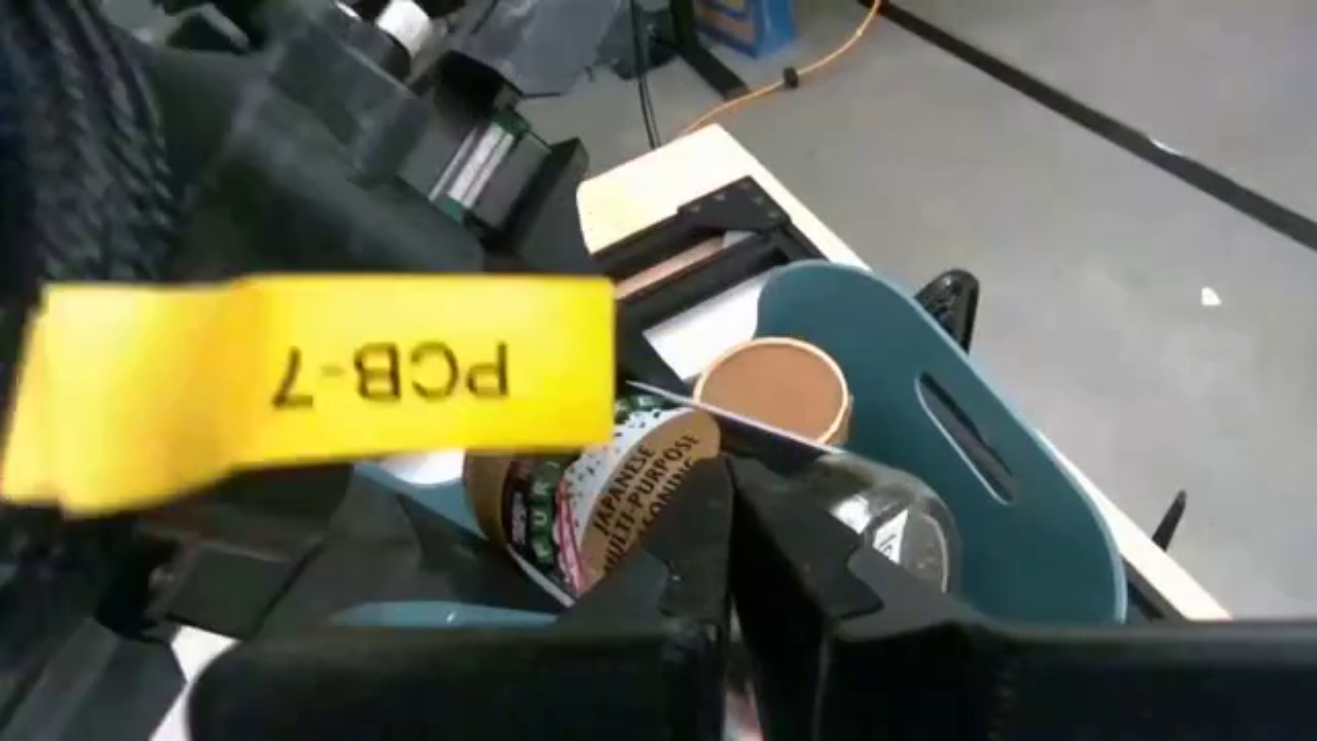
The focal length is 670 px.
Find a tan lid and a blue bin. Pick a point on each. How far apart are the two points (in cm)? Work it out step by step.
Tan lid: at (774, 379), depth ~ 25.4 cm
Blue bin: at (1040, 569), depth ~ 22.0 cm
Gap in the image plane ~ 10.5 cm
Depth gap = 25.4 - 22.0 = 3.4 cm
Total distance = sqrt(gap in the image plane**2 + depth gap**2) = sqrt(10.5**2 + 3.4**2) = 11.0 cm
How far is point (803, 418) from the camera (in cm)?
24.1
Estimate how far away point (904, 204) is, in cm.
169.9
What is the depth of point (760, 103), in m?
2.153
